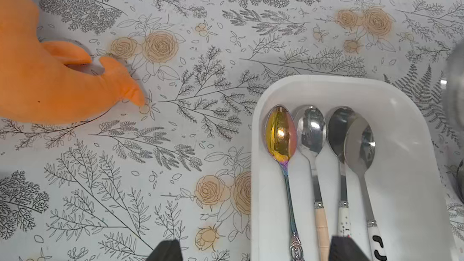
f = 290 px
If you rotated this photo by 180 degrees, would the spoon near (310, 119) be the lower of the two, compared with the black-and-white cow-patterned handle near (374, 237)?
A: no
B: yes
B

If y coordinates were measured upward from the bottom edge of the photo, which of the spoon near (310, 119) or the black-and-white cow-patterned handle near (374, 237) would have the larger y?
A: the spoon
B: the black-and-white cow-patterned handle
A

A crop window starts centred on the image; to bring it closer to the black-and-white cow-patterned handle near (374, 237), should it slide left or right?
A: right
B: left
A

Would you be wrong to say the spoon near (310, 119) is in neither the centre nor the left of the picture?
A: yes
B: no
B

